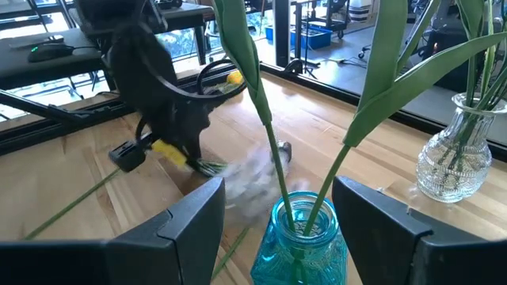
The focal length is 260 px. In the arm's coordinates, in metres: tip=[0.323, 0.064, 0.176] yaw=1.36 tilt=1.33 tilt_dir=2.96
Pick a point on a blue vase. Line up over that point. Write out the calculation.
Blue vase: pixel (301, 242)
Where the gripper would land: below the image
Gap right in the image ≈ 0.010 m
Gap up in the image ≈ 0.019 m
Image right, in the arm's axes = (cos(yaw), sin(yaw)) = (cos(1.36), sin(1.36)) = (0.209, 0.978)
Image up, in the arm's axes = (-sin(yaw), cos(yaw)) = (-0.978, 0.209)
Move = gap right * image right + gap up * image up = 0.010 * (0.209, 0.978) + 0.019 * (-0.978, 0.209) = (-0.016, 0.014) m
Goal = tip + move = (0.323, 0.064) + (-0.016, 0.014) = (0.307, 0.078) m
Length of the move = sqrt((-0.016)^2 + 0.014^2) = 0.021 m
Lined up to begin with (within 0.02 m)? 0.021 >= 0.02, so no
